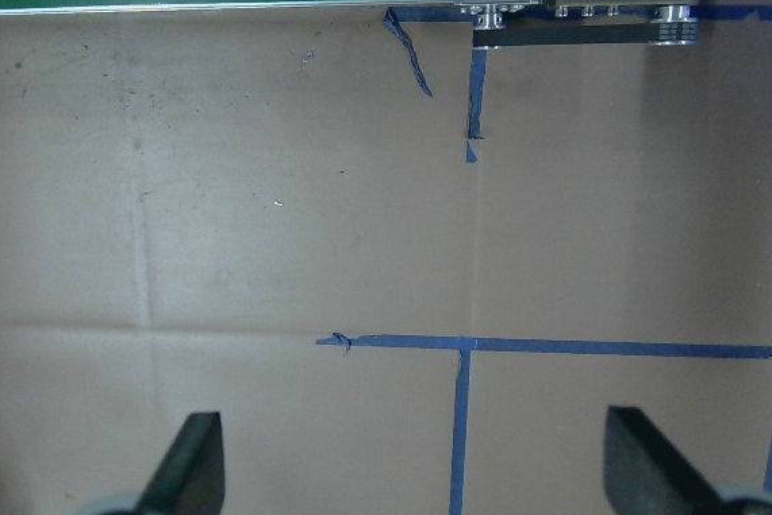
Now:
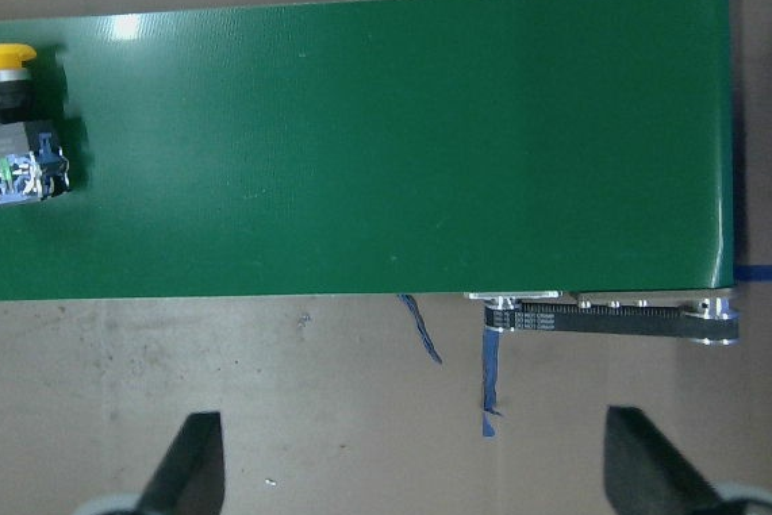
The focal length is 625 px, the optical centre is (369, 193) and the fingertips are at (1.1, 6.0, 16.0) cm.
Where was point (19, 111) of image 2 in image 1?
out of view
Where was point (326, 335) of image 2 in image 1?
[328, 71]
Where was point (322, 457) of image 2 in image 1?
[324, 181]
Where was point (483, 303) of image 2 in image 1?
[471, 28]
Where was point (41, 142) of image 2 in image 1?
out of view
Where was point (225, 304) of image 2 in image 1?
[236, 43]
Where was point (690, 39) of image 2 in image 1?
out of view
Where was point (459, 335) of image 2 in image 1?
[448, 68]
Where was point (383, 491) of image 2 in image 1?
[377, 210]
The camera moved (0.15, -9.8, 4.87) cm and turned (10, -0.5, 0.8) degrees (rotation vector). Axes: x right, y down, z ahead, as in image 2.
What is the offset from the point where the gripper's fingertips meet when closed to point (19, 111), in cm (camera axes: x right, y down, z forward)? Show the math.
Match in image 1: out of view, so can't triangulate
Depth by eye: about 31.7 cm
Right of the camera = (x - centre x) * depth / focal length = (19 - 369) * 31.7 / 625 = -17.8 cm
Down from the camera = (y - centre y) * depth / focal length = (111 - 193) * 31.7 / 625 = -4.2 cm
Offset = (right, down, depth) - fingertips = (-17.8, -4.2, 31.7) - (1.1, 6.0, 16.0) = (-18.9, -10.2, 15.7) cm
If I closed now, would that point be between the fingertips? no
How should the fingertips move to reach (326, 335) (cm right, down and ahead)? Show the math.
Match in image 1: (328, 71)
Lens distortion: small
Without the rotation = (328, 71) rotated by (-10, 0.5, -0.8) degrees = (333, 182)
Shift in y = 182 - 335 = -153 px
Pixels from centre = 182 - 193 = -11 px
Depth = (focal length * move down - pixels from centre * move ahead) / shift = (625 * (-9.8) - (-11) * 4.87) / (-153) = (-6125 - (-53.57)) / (-153) = -6071.43 / (-153) = 39.7 cm
Right of the camera = (x - centre x) * depth / focal length = (326 - 369) * 39.7 / 625 = -2.7 cm
Down from the camera = (y - centre y) * depth / focal length = (335 - 193) * 39.7 / 625 = 9.0 cm
Offset = (right, down, depth) - fingertips = (-2.7, 9.0, 39.7) - (1.1, 6.0, 16.0) = (-3.8, 3.0, 23.7) cm
If I closed now, would that point be between the fingertips? no
